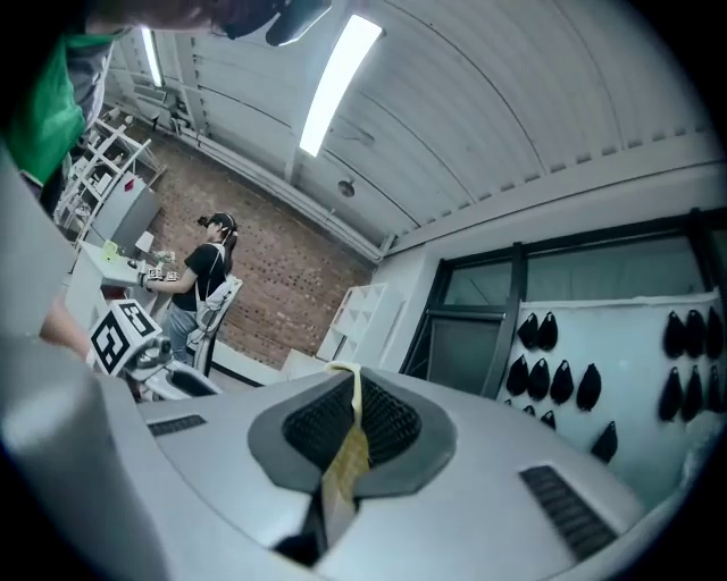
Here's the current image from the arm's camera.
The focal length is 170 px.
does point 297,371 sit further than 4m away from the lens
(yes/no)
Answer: No
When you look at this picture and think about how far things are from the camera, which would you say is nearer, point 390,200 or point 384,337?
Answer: The closer one is point 384,337.
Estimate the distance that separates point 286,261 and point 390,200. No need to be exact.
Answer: Close to 1.7m.
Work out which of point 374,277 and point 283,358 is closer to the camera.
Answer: It looks like point 283,358 is nearer.
